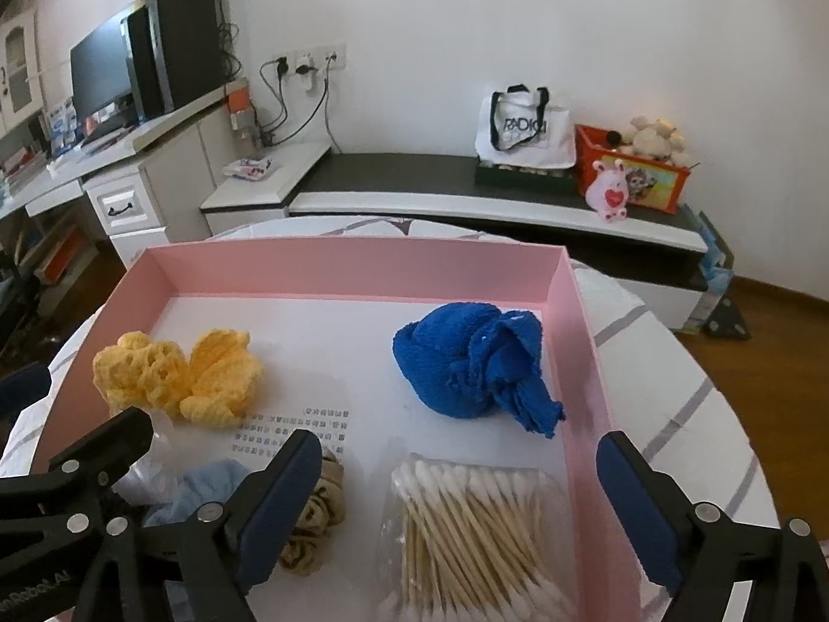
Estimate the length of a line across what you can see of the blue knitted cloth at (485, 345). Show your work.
Actual size: about 5.3 cm
Edges: (470, 418), (494, 306)
Apparent size = sqrt((494 - 470)^2 + (418 - 306)^2) = 115 px
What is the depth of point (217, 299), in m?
0.23
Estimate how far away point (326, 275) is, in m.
0.22
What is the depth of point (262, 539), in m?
0.07
